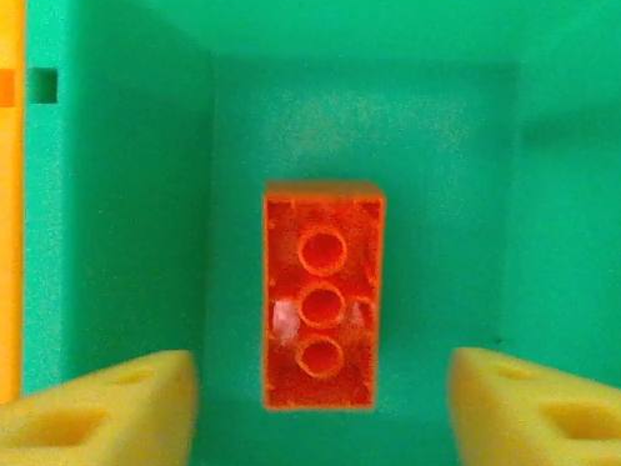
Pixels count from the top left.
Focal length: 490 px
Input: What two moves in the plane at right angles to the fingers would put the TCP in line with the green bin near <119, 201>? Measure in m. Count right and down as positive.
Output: [-0.044, -0.022]
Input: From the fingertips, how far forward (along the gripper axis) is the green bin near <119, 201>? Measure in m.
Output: 0.028
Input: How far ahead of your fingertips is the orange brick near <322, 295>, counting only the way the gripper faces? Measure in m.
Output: 0.028
